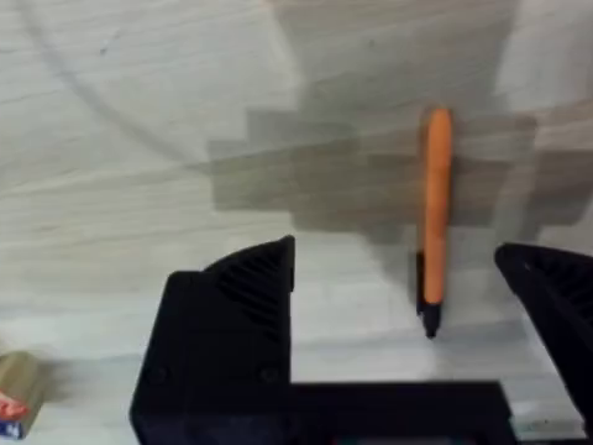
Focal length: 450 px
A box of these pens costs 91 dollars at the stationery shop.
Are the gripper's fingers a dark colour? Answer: Yes, the gripper's fingers are black.
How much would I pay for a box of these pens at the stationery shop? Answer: A box costs 91 dollars.
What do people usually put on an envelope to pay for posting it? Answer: A postage stamp
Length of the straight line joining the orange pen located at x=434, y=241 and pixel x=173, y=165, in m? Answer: 0.135 meters
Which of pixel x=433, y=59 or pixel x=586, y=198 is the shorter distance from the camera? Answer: Pixel x=433, y=59
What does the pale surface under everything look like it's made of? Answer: Wood or wood-look laminate
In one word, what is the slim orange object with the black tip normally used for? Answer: Writing
